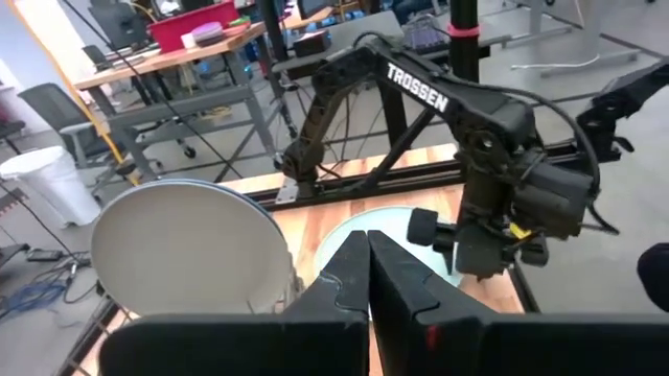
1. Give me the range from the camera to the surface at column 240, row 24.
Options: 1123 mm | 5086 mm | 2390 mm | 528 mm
2390 mm
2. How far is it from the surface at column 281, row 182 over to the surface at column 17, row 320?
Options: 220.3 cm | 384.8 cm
220.3 cm
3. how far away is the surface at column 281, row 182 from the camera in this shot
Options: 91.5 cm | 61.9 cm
91.5 cm
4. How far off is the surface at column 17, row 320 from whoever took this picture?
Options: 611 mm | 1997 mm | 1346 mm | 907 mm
1997 mm
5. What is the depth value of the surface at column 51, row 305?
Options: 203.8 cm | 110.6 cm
203.8 cm
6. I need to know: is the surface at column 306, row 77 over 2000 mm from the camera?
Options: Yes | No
No
